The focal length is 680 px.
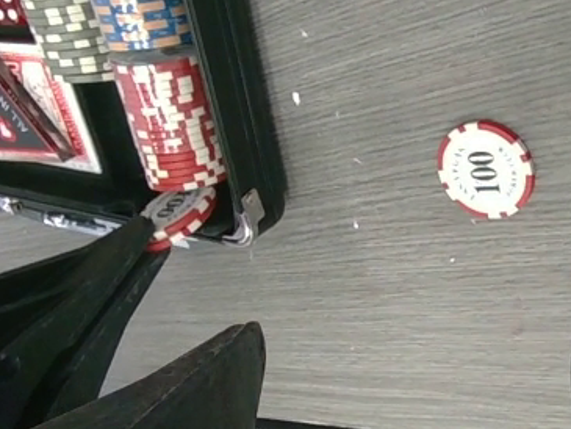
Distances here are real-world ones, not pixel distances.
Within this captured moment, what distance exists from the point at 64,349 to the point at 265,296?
0.128 metres

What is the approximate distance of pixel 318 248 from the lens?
33.7 cm

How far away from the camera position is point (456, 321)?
30.2 centimetres

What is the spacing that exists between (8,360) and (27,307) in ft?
0.119

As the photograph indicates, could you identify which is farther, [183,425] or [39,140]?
[39,140]

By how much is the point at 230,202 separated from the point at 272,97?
50mm

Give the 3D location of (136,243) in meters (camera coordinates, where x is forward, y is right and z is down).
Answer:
(0.294, -0.058, 0.013)

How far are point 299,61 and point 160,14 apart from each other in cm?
5.6

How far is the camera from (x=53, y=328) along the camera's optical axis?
0.887 ft

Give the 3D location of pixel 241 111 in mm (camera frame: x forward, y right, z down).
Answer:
(296, -16, -42)

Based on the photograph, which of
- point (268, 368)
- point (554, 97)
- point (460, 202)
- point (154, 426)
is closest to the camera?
point (154, 426)

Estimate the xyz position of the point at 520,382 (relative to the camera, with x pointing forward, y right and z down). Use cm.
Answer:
(29.4, 10.7, 7.7)

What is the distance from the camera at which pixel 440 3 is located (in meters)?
0.240

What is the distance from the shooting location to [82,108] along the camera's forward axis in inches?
14.07

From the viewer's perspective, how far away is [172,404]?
0.102m

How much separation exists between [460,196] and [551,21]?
0.078m

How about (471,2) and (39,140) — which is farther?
(39,140)

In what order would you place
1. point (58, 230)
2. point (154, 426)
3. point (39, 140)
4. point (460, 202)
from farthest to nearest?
point (58, 230) > point (39, 140) > point (460, 202) > point (154, 426)

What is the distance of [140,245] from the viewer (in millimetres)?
295

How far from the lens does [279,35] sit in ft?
0.960

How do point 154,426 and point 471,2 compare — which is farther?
point 471,2

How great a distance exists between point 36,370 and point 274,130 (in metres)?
0.138

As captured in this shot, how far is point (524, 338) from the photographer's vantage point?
0.924 ft
